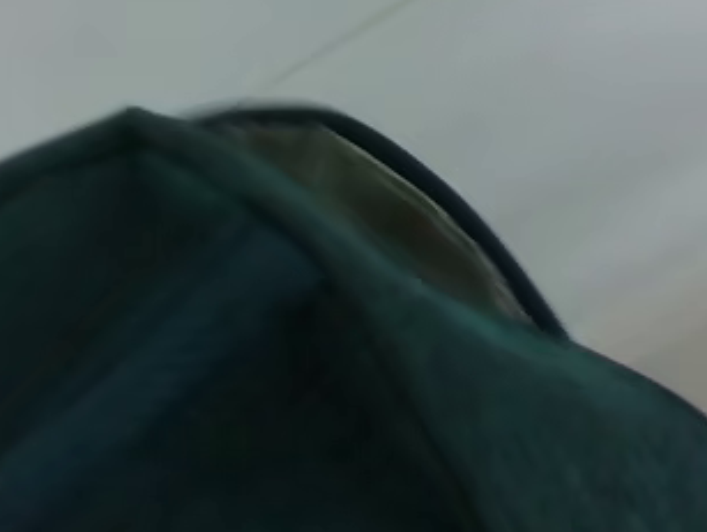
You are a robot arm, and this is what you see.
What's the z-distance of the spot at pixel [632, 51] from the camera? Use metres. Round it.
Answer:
Depth: 0.84 metres.
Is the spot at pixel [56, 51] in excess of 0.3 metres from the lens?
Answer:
yep
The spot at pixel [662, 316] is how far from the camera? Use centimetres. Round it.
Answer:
The depth is 146 centimetres.
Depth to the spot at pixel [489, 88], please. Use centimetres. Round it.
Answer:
Its depth is about 79 centimetres.
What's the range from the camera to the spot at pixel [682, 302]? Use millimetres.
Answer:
1452 millimetres or so.
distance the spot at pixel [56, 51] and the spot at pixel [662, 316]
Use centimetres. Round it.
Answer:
approx 100 centimetres
